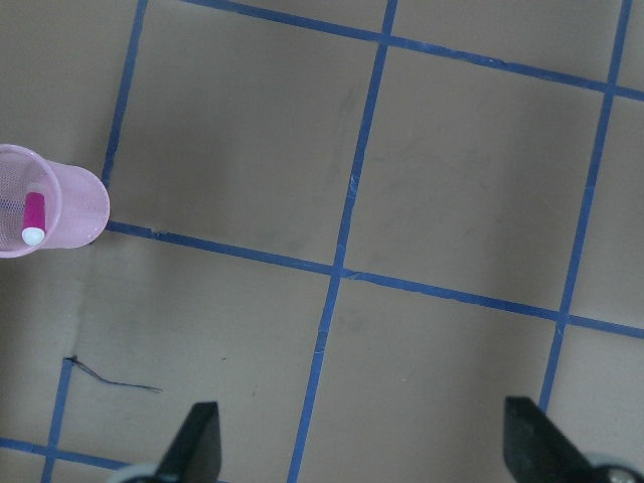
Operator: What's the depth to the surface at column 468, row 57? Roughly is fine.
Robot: It's 472 mm away.
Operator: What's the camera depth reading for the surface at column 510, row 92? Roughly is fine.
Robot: I'd say 473 mm.
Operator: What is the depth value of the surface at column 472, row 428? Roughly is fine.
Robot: I'd estimate 481 mm.
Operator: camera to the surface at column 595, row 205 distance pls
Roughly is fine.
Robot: That's 478 mm.
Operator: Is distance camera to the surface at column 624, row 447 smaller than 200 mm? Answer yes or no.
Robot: No
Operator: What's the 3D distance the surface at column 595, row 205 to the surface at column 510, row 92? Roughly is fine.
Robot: Best guess: 145 mm.
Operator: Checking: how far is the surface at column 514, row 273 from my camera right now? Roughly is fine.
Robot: I'd estimate 478 mm.
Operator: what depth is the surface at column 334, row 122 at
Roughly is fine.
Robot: Depth: 470 mm.
